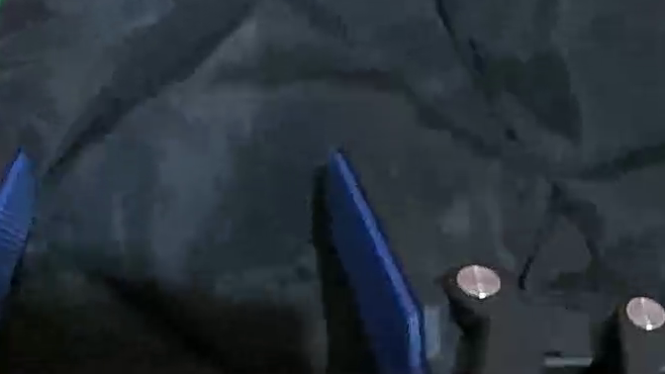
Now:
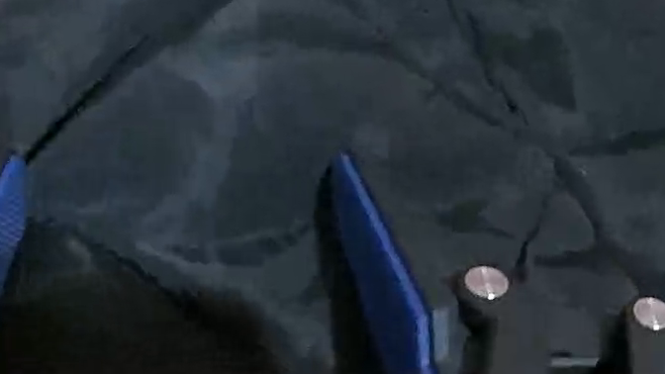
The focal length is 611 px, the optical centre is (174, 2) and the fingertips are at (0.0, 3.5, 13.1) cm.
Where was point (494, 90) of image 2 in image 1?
[495, 116]
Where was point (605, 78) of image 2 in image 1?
[608, 94]
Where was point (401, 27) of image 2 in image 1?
[400, 55]
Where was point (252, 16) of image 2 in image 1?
[251, 50]
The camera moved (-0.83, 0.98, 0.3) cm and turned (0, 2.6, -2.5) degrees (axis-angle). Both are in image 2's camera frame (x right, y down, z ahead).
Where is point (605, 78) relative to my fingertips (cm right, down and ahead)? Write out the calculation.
Same point in image 1: (608, 94)
Lens distortion: significant, but it mostly cancels in the depth
Without the rotation = (608, 94) rotated by (0, -2.6, 2.5) degrees = (563, 109)
Shift in x = 563 - 605 = -42 px
Pixels from centre = 563 - 174 = 389 px
Depth = (focal length * move right - pixels from centre * move ahead) / shift = (611 * (-0.83) - 389 * 0.3) / (-42) = (-507.13 - 116.7) / (-42) = -623.83 / (-42) = 14.9 cm
Right of the camera ≈ 12.9 cm
Down from the camera ≈ 2.3 cm
Offset = (right, down, depth) - fingertips = (12.9, 2.3, 14.9) - (0.0, 3.5, 13.1) = (12.9, -1.2, 1.8) cm
Would the fingertips close on that exact spot? no
